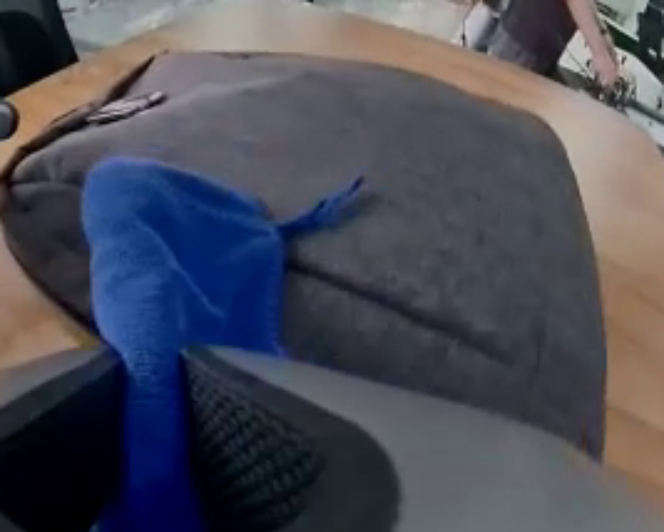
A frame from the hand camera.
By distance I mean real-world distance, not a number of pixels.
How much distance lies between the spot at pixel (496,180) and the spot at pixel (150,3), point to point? ~448.9 centimeters
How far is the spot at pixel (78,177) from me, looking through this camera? The spot at pixel (78,177) sits about 18.6 centimeters away.
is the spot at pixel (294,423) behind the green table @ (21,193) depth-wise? I can't tell, because I don't see any green table.
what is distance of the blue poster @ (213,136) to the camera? I don't see the blue poster anywhere in the frame.
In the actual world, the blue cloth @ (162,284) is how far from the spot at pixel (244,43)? I'd say 62.0 centimeters.
